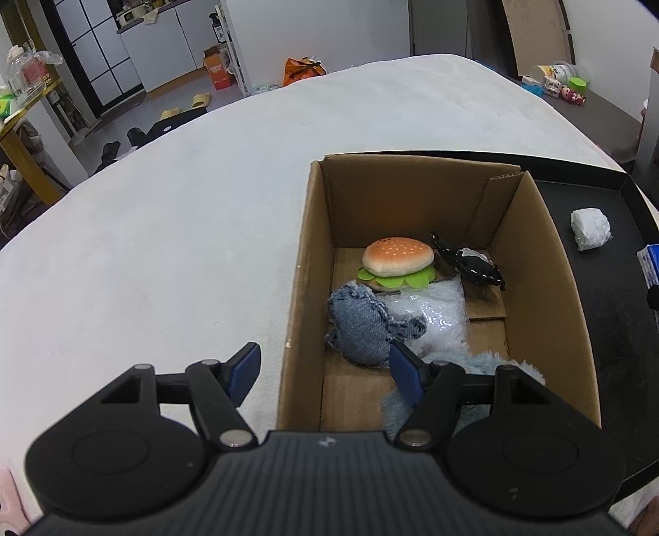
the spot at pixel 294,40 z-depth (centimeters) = 108
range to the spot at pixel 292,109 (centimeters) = 43
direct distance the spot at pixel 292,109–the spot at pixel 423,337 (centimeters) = 41
